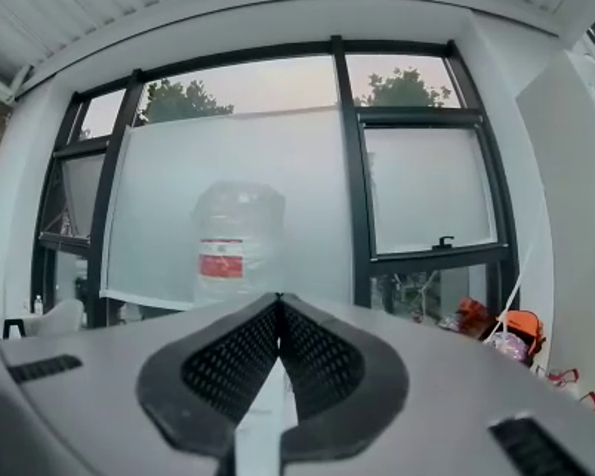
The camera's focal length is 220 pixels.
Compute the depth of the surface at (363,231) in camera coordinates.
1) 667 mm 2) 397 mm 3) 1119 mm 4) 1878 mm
3) 1119 mm
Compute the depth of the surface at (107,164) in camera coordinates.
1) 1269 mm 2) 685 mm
1) 1269 mm
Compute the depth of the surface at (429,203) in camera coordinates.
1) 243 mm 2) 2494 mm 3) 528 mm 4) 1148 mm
4) 1148 mm
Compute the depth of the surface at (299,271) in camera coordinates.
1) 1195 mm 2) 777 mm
1) 1195 mm
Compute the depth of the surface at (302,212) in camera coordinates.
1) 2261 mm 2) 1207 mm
2) 1207 mm
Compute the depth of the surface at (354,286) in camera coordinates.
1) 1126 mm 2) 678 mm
1) 1126 mm
